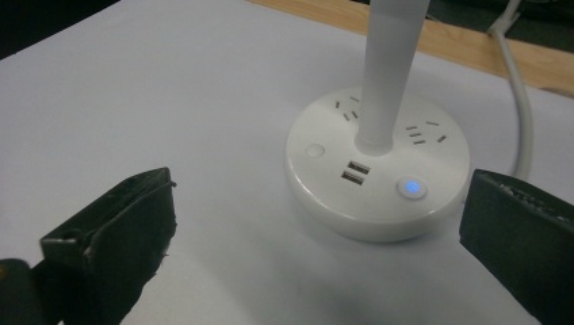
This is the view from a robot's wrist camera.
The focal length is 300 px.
**Question:** The surface at 329,290 and the surface at 85,217: which of them is farther from the lens?
**Answer:** The surface at 329,290.

**Question:** The surface at 155,201 — depth in millimeters?
**Answer:** ~76 mm.

**Question:** Distance, the surface at 276,54 to the surface at 488,209 in millimeters?
**Answer:** ~275 mm.

**Question:** How far would I have to move to get from the surface at 329,290 to the surface at 155,201 in a straight line in millimeters?
**Answer:** ~127 mm.

**Question:** How much extra distance from the camera does the surface at 192,299 have compared with the surface at 488,209 in millimeters?
**Answer:** ~97 mm.

**Question:** Could you check if the surface at 276,54 is closer to the camera than 200 mm? Write 1 for yes and 0 for no.
**Answer:** 0

**Question:** At what distance from the camera does the surface at 488,35 appear in millimeters?
**Answer:** ~328 mm.

